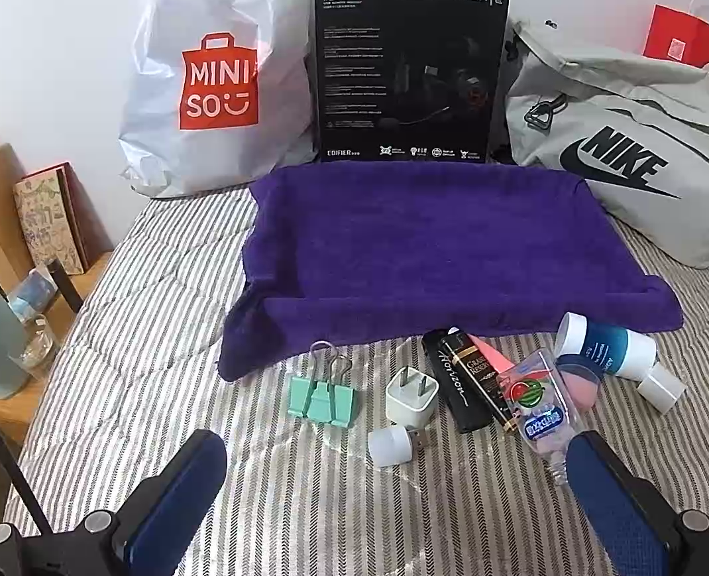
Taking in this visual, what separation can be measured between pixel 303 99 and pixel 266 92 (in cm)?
6.3

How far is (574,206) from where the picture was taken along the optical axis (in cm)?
38.7

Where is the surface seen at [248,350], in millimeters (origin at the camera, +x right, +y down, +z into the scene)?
(-72, 41, 265)

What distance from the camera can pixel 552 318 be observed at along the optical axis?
10.96 inches

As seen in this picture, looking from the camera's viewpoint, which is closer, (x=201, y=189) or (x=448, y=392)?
(x=448, y=392)

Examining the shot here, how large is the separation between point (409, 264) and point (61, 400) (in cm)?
32.5

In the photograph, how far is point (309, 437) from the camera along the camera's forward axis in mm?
245

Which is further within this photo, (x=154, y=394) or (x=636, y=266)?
(x=636, y=266)

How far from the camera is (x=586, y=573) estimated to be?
160 millimetres

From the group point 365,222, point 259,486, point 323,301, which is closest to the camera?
point 259,486

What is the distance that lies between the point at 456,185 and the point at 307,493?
0.338 meters

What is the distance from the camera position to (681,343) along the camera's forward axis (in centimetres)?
27.0

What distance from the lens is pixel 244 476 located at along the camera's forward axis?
8.87 inches

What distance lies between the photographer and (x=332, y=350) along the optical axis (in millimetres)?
293

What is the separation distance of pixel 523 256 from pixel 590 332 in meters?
0.120

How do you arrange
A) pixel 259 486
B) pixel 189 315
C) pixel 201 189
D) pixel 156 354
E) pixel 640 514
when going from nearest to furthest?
1. pixel 640 514
2. pixel 259 486
3. pixel 156 354
4. pixel 189 315
5. pixel 201 189

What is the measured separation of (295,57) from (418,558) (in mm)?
446

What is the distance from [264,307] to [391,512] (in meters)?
0.157

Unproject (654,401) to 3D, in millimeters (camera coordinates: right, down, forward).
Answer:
(215, 79, 226)

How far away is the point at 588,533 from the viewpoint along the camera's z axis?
178mm

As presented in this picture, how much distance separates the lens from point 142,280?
1.194 feet

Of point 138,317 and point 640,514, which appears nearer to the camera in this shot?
point 640,514

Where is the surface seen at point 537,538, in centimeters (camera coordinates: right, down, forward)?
(10.1, 14.2, 18.2)
